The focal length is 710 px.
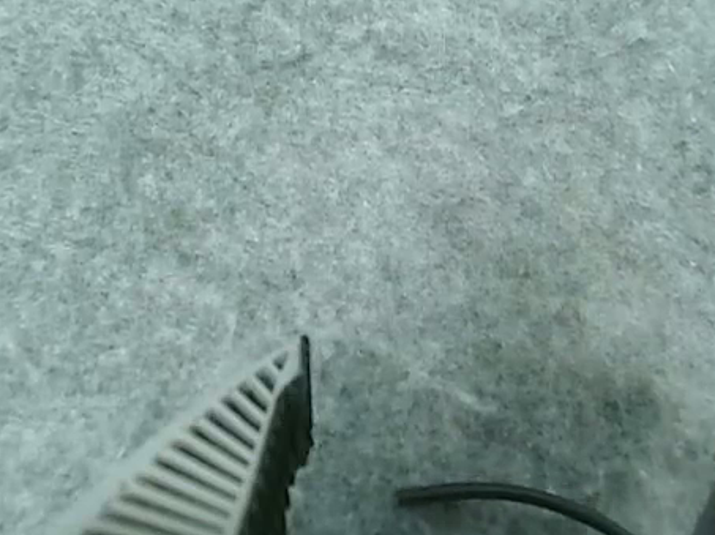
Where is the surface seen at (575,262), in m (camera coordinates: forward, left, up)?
(0.186, -0.058, 0.001)

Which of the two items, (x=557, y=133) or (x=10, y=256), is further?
(x=557, y=133)

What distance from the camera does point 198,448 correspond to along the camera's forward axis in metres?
0.095

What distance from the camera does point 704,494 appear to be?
0.173 m

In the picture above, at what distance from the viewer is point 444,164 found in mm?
187

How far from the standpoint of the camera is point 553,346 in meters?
0.177

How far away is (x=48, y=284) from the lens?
158 millimetres

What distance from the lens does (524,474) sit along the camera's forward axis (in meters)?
0.165

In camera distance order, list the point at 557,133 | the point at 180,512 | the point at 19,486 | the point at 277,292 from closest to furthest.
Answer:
the point at 180,512, the point at 19,486, the point at 277,292, the point at 557,133

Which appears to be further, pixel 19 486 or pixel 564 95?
pixel 564 95

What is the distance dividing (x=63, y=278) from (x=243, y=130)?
0.055 metres

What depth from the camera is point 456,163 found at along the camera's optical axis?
18.8 centimetres

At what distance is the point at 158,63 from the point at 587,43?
0.125m

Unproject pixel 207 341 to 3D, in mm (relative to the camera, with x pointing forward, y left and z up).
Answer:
(160, 33, -16)

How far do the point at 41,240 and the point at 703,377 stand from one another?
0.542 feet

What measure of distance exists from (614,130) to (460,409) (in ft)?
0.315

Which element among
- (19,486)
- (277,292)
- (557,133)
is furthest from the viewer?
(557,133)

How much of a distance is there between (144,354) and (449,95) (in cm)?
10.5

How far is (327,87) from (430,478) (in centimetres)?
10.2

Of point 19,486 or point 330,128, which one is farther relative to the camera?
point 330,128

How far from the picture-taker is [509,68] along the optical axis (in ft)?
0.662

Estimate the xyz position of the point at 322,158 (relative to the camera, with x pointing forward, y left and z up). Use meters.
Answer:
(0.181, 0.009, 0.028)

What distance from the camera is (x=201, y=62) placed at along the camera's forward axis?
183mm
